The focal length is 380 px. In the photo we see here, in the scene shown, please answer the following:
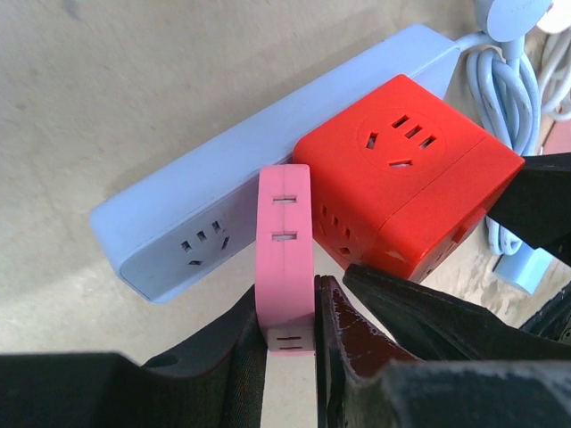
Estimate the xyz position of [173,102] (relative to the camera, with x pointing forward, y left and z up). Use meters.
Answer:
(0.159, 0.045, 0.045)

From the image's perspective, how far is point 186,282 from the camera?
14.7 cm

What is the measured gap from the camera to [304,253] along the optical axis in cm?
10.7

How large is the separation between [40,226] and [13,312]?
1.40 inches

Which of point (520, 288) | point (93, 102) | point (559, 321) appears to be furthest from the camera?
point (559, 321)

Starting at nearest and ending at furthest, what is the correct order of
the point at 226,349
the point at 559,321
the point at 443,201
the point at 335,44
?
the point at 226,349, the point at 443,201, the point at 335,44, the point at 559,321

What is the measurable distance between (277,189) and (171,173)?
0.133ft

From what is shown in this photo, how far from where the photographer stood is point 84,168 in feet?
0.50

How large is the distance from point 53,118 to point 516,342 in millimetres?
161

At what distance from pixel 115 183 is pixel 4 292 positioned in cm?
5.7

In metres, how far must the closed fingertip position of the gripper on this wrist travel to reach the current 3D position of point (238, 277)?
0.06

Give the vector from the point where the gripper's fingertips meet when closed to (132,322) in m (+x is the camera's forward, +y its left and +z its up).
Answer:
(0.031, 0.074, -0.024)

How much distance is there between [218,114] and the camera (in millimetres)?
169

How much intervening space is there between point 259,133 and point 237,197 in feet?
0.09

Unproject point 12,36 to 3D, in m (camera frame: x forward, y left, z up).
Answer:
(0.130, 0.087, 0.057)

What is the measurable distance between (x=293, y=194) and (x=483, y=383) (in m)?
0.09

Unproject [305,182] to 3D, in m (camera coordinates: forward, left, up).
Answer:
(0.119, -0.006, 0.010)

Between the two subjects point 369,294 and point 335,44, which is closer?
point 369,294

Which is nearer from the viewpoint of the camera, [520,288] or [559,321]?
[520,288]

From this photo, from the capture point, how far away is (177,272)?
0.14m

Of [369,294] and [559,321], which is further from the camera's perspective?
[559,321]

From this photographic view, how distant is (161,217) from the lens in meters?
0.13

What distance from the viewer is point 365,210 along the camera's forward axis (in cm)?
12.1

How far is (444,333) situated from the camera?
9.9 cm

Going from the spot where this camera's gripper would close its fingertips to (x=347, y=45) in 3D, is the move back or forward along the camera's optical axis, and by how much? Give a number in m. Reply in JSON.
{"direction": "forward", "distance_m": 0.040}

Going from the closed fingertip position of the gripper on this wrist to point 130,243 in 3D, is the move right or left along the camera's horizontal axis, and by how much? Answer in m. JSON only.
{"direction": "left", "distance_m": 0.053}

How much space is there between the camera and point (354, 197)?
0.403ft
